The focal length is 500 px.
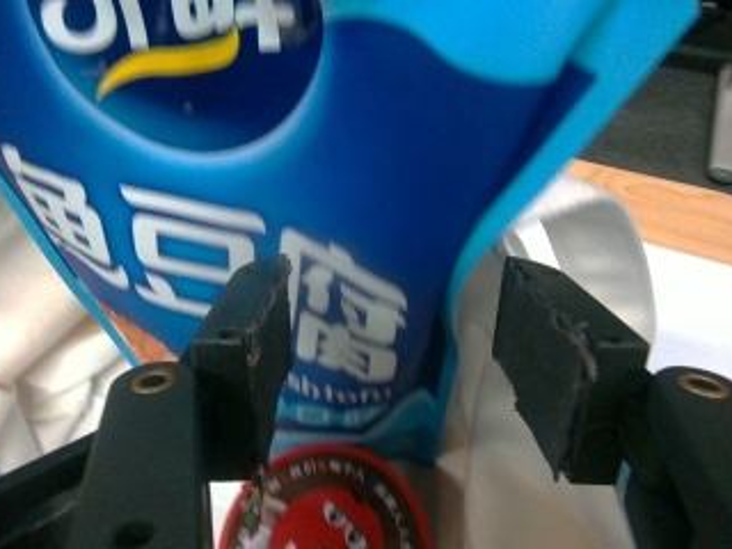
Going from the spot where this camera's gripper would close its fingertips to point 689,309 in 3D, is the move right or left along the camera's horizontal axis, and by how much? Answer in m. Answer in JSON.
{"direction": "right", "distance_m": 0.177}

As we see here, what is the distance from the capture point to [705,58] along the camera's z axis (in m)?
1.53

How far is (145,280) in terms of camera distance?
0.14 meters

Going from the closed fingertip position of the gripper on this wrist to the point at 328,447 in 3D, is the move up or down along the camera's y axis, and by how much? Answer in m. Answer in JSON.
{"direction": "down", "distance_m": 0.049}

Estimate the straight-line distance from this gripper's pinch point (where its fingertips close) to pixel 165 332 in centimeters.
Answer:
7.1

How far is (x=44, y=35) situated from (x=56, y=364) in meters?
0.19

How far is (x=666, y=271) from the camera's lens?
11.80 inches

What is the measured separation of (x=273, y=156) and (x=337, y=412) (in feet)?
0.28

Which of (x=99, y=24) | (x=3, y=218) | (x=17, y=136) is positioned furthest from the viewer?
(x=3, y=218)

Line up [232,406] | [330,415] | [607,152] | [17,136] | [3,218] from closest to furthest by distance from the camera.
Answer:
1. [232,406]
2. [17,136]
3. [330,415]
4. [3,218]
5. [607,152]

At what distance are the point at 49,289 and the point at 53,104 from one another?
14.4 cm

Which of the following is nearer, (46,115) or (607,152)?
(46,115)

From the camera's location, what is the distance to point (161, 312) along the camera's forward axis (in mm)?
138

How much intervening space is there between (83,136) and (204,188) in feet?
0.09

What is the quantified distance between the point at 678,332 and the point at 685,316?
1.2 centimetres

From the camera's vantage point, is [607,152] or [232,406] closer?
[232,406]

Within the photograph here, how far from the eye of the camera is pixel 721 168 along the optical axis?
1.20 meters

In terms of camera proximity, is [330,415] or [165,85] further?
[330,415]

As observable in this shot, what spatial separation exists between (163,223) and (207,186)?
0.03 m

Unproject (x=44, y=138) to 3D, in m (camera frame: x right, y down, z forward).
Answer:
(-0.078, -0.033, 0.117)

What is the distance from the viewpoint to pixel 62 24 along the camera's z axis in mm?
98

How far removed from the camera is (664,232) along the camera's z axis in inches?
13.51

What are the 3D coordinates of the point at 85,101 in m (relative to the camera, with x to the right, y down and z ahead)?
(-0.054, -0.033, 0.092)

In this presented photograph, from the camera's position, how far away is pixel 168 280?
130 mm

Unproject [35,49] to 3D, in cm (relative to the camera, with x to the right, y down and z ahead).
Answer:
(-7.1, -4.8, 10.3)

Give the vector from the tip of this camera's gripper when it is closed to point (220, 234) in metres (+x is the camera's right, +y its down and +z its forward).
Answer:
(-0.039, -0.018, 0.007)

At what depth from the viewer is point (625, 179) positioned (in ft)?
1.23
